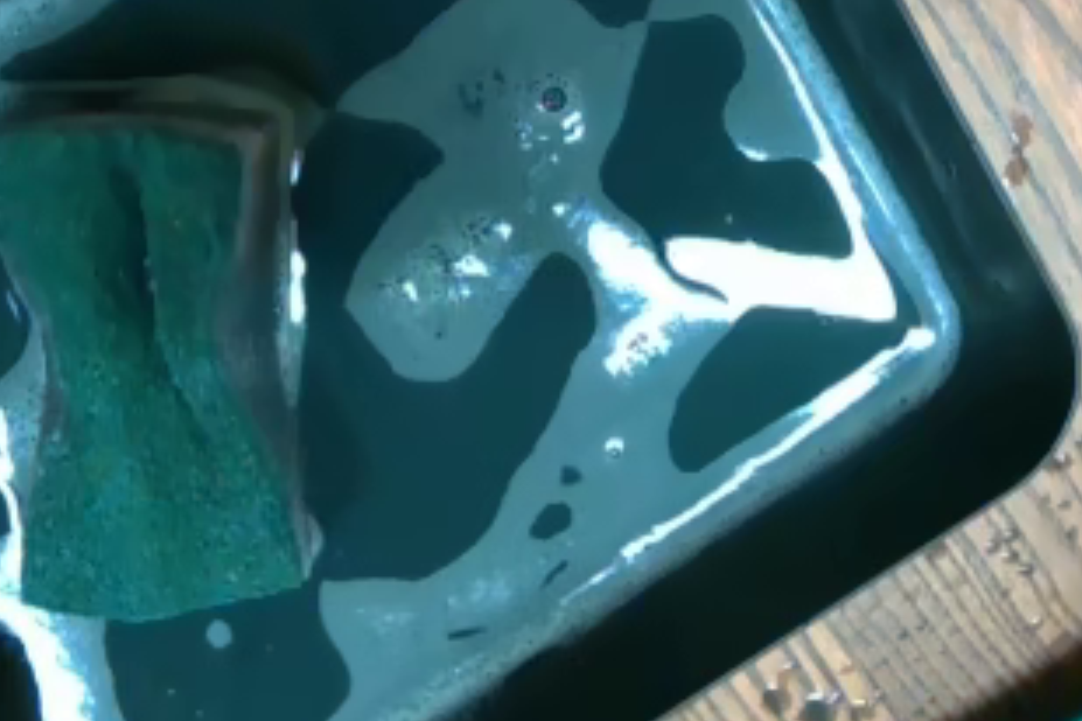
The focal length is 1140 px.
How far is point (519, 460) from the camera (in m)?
0.245
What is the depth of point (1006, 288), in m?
0.228
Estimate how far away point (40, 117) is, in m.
0.197
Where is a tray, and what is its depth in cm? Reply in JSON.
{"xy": [684, 372], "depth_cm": 24.6}
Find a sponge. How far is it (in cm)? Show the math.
Pixel: (134, 208)
Edge pixels: (119, 102), (193, 608)
Size in the image = √((193 - 119)² + (608 - 102)²) = 511 px
True size ≈ 9.3 cm
Depth = focal length · true size / size in the image = 1140 · 9.3 / 511 = 20.7 cm
